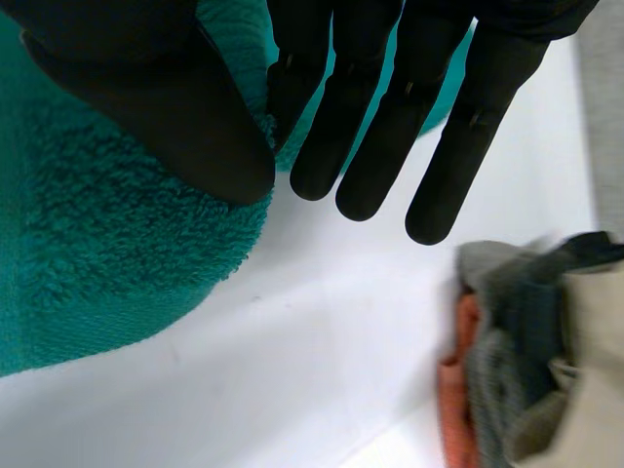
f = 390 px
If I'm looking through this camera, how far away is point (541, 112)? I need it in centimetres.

~47.6 cm

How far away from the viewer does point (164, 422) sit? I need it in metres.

~0.215 m

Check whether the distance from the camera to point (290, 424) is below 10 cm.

nope

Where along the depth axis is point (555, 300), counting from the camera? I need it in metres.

~0.254 m

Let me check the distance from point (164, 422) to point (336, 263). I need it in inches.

~5.9 in

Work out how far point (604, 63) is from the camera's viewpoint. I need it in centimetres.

~54.4 cm

